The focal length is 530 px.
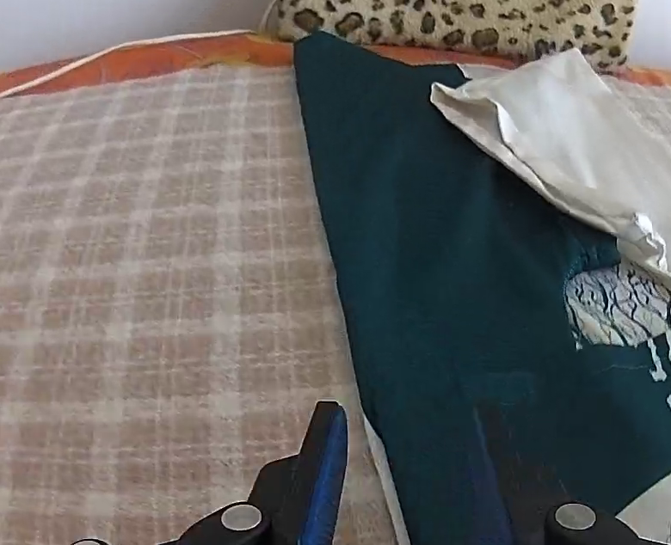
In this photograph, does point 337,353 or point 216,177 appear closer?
point 337,353

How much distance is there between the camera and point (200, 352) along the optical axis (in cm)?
21.0

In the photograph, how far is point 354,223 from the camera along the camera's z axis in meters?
0.260

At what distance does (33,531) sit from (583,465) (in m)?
0.202

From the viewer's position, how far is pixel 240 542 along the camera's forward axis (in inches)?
2.75

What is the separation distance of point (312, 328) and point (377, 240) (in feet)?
0.192

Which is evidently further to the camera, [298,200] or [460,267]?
[298,200]

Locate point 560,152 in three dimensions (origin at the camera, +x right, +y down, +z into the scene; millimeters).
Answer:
(144, -79, 313)

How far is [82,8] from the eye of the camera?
1.498ft

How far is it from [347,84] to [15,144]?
0.244 m

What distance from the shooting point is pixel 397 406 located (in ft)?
0.604

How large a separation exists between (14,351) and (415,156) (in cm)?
23.5

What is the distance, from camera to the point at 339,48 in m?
0.379

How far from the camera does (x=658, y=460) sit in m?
0.157

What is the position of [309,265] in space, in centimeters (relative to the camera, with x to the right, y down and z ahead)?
(-1.2, -0.3, 24.5)

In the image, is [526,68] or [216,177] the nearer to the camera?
[216,177]

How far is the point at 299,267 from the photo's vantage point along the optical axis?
244 mm

